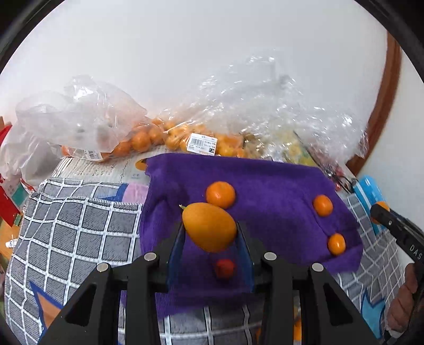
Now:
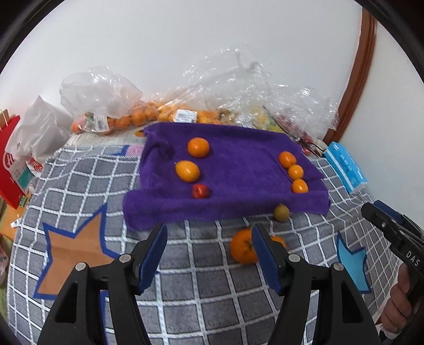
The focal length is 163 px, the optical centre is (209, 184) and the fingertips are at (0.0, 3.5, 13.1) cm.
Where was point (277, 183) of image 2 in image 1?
[312, 239]
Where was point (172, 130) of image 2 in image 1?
[184, 164]
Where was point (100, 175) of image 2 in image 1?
[89, 228]
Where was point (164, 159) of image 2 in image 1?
[174, 214]
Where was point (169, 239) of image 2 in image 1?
[185, 332]
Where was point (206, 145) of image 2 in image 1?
[230, 192]
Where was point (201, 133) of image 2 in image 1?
[223, 168]
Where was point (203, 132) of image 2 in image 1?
[224, 167]
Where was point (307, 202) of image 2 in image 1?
[342, 264]
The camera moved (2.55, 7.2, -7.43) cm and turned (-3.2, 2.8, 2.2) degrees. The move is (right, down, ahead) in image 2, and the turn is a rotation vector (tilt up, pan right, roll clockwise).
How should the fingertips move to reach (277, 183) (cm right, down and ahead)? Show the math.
Same point in image 1: (312, 239)
Lens distortion: too large to triangulate
Estimated depth ≈ 29.9 cm
Right of the camera ≈ 13.2 cm
Down from the camera ≈ -0.2 cm
From the fingertips = (right, down, depth) - fingertips = (13.2, -0.2, 29.9) - (0.0, 3.5, 13.1) = (13.2, -3.7, 16.8) cm
Between the fingers? no
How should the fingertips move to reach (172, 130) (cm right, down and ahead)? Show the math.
Same point in image 1: (184, 164)
Lens distortion: too large to triangulate
Estimated depth ≈ 32.1 cm
Right of the camera ≈ -7.8 cm
Down from the camera ≈ -11.3 cm
From the fingertips = (right, down, depth) - fingertips = (-7.8, -11.3, 32.1) - (0.0, 3.5, 13.1) = (-7.8, -14.8, 19.0) cm
Between the fingers? no
